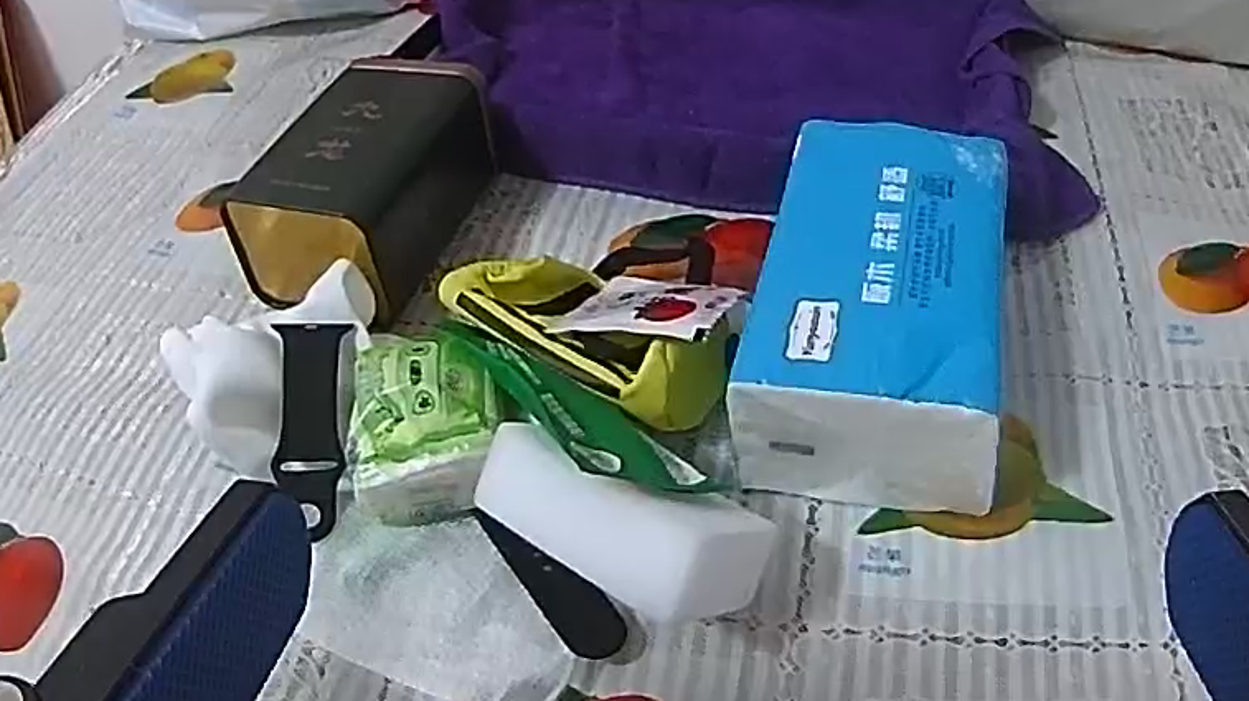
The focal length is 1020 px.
With y measured downward from the top of the image, whose center has the lower y number, the white sponge block at pixel [675, 558] or the blue tissue pack?
Answer: The blue tissue pack
If you scatter-plot the objects' pixel coordinates on matplotlib's default y-up axes without inverting them, which of the white sponge block at pixel [675, 558] or the blue tissue pack is plotted lower?
Answer: The blue tissue pack
Which sits closer to the frame's right border: the blue tissue pack or the white sponge block at pixel [675, 558]?
Answer: The blue tissue pack
To crop this photo so the white sponge block at pixel [675, 558] is cut out but the blue tissue pack stays in, which side should be trimmed: right or left?
Answer: Left
